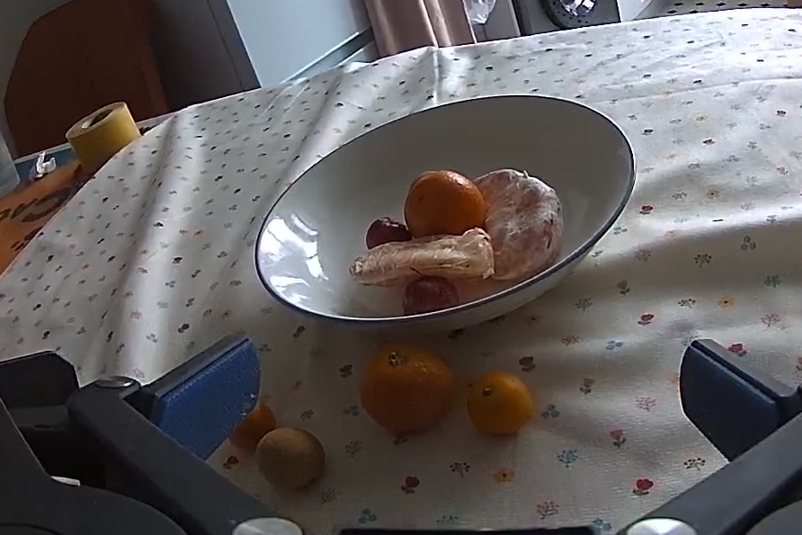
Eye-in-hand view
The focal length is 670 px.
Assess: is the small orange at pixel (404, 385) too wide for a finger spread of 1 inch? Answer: yes
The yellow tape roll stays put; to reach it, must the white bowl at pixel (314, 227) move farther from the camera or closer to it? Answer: farther
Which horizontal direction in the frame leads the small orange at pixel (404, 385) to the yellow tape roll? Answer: left
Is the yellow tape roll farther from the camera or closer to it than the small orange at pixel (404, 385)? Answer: farther
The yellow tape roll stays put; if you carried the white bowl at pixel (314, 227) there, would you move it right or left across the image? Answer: left
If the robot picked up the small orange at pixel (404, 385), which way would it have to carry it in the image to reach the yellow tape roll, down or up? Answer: up
